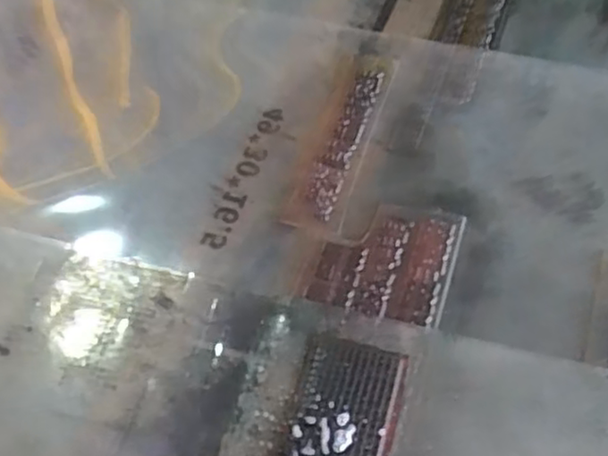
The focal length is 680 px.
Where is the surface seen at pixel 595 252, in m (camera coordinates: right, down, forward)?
(0.201, 0.017, 0.469)

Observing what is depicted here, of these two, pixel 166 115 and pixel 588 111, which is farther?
pixel 166 115

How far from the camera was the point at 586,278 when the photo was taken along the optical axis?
456 mm

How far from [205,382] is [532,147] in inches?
11.72

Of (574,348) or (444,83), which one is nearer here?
(574,348)

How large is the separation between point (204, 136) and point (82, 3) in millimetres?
187

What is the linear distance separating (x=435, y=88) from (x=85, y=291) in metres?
0.316

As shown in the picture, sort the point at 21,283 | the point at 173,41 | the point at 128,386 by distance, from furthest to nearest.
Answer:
the point at 173,41
the point at 21,283
the point at 128,386

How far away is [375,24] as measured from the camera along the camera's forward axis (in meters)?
0.615

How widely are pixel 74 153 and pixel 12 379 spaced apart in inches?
10.04

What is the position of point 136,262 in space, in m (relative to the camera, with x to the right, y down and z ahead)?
(-0.118, 0.024, 0.484)

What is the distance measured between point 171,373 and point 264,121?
221 mm

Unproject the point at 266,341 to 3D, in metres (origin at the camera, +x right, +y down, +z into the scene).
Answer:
(-0.024, 0.074, 0.447)

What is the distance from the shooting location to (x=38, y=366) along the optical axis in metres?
0.453

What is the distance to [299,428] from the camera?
406 mm

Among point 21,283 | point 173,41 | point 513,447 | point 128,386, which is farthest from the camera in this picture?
point 173,41

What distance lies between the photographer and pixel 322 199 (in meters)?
0.507

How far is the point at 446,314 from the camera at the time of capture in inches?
17.67

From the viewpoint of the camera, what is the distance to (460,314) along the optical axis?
0.449m

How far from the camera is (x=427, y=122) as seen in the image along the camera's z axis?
0.544 metres

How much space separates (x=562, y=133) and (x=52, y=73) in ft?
1.500

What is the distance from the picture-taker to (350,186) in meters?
0.514

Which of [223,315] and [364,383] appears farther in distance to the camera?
[223,315]
